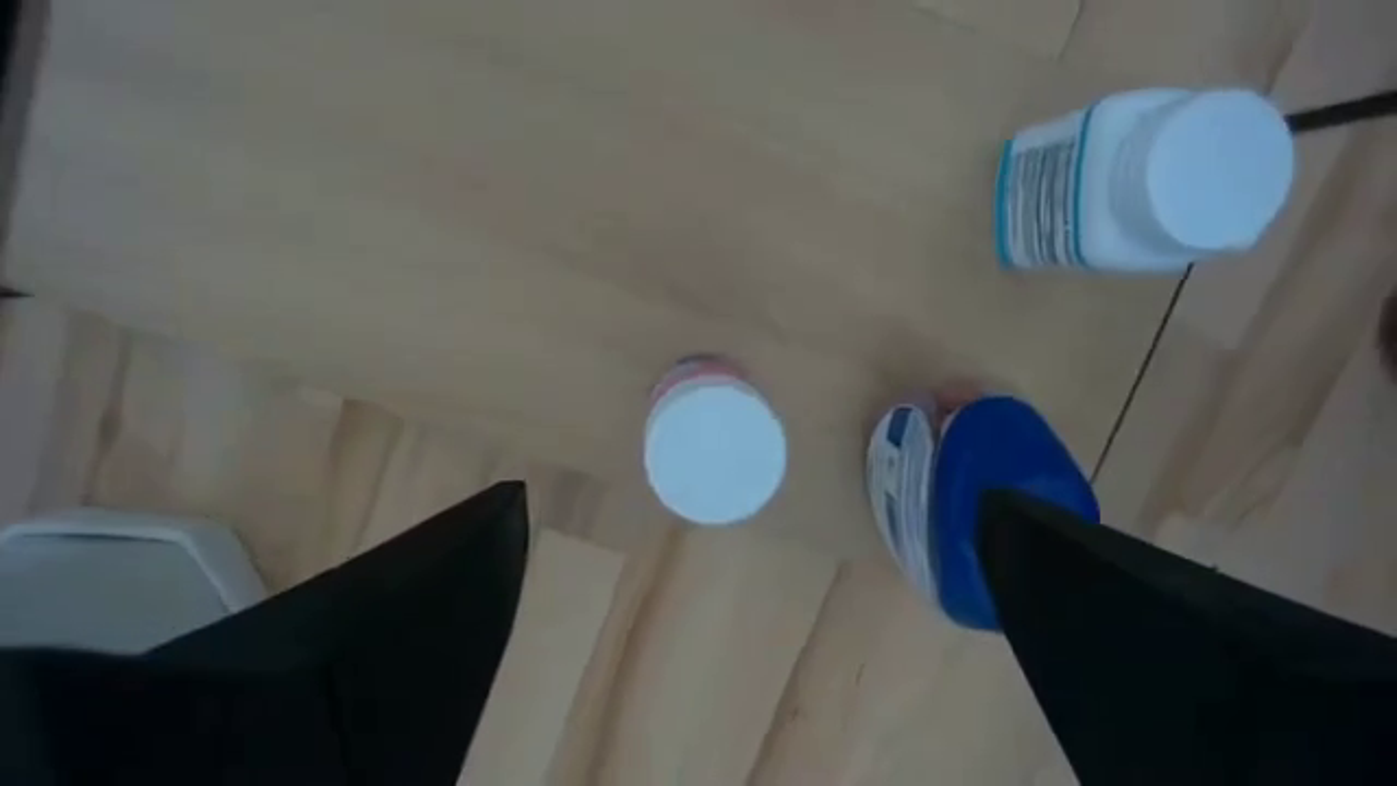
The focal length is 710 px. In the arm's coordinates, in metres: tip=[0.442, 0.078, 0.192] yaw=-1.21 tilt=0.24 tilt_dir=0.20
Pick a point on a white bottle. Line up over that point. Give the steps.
White bottle: pixel (1142, 186)
Going straight down, the gripper lands at: (732, 440)
Offset right in the picture ≈ 0.103 m
Offset up in the picture ≈ 0.065 m
Picture right, in the arm's axes = (cos(yaw), sin(yaw)) = (cos(-1.21), sin(-1.21)) = (0.353, -0.936)
Picture up, in the arm's axes = (-sin(yaw), cos(yaw)) = (0.936, 0.353)
Move = offset right * picture right + offset up * picture up = 0.103 * (0.353, -0.936) + 0.065 * (0.936, 0.353) = (0.097, -0.073) m
Target = tip + move = (0.442, 0.078) + (0.097, -0.073) = (0.539, 0.005) m
Distance to move = sqrt(0.097^2 + (-0.073)^2) = 0.121 m
Already lined up (within 0.02 m)? 0.121 >= 0.02, so no
